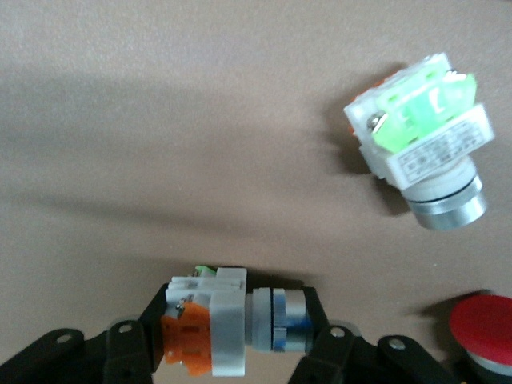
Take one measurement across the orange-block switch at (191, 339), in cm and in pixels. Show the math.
True size ≈ 1.9 cm
Edge pixels: (163, 341), (211, 338)
Size in the image = √((211 - 163)² + (341 - 338)²) = 48 px
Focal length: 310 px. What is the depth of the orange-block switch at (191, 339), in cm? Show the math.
Distance from the camera = focal length · true size / size in the image = 310 · 1.9 / 48 = 12.3 cm
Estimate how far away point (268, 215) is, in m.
0.143
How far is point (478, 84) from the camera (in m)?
0.128
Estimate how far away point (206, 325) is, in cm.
12.3
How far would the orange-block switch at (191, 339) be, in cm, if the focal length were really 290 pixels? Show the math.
Distance from the camera = focal length · true size / size in the image = 290 · 1.9 / 48 = 11.5 cm
